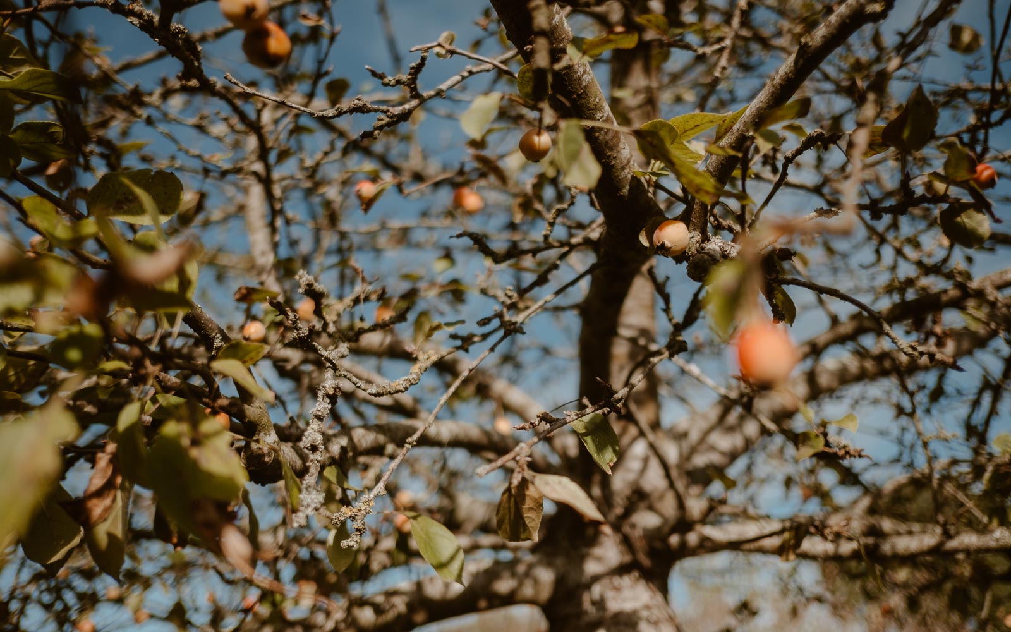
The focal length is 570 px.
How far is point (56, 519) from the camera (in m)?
0.331
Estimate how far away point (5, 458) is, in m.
0.202
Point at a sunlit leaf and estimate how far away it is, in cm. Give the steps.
Position in the image: (438, 547)
Opposite edges: (412, 512), (462, 584)
Size in the image = sqrt((462 - 412)^2 + (584 - 512)^2) = 88 px
Physical size ≈ 6.0 cm
Depth = focal length * physical size / size in the image = 570 * 6.0 / 88 = 38.9 cm
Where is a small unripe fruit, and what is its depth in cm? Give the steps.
Position in the image: (766, 353)
Opposite edges: (751, 323), (778, 383)
Size in the image = sqrt((778 - 751)^2 + (383 - 323)^2) = 66 px
Physical size ≈ 3.3 cm
Depth = focal length * physical size / size in the image = 570 * 3.3 / 66 = 28.5 cm
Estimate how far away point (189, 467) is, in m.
0.256
